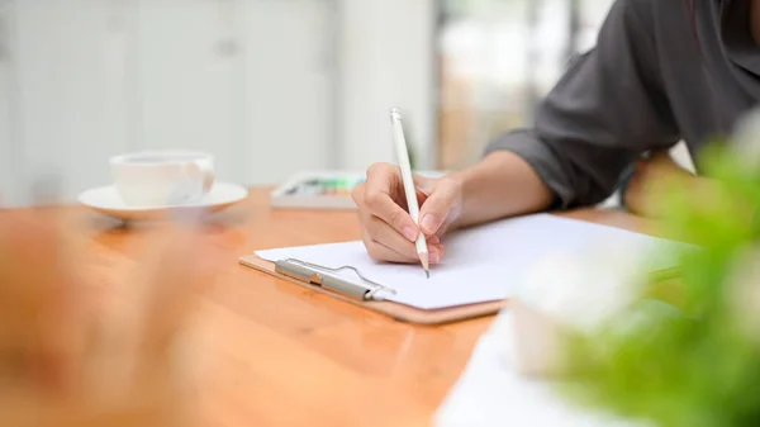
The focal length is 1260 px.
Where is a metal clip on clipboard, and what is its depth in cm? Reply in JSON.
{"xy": [331, 280], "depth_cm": 95.3}
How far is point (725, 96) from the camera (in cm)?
127.6
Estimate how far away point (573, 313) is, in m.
0.521
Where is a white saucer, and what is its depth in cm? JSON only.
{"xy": [147, 213], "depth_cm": 120.3}
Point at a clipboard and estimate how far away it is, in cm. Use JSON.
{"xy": [365, 292], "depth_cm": 92.5}
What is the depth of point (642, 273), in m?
0.529
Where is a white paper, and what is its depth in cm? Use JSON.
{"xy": [476, 260], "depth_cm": 103.8}
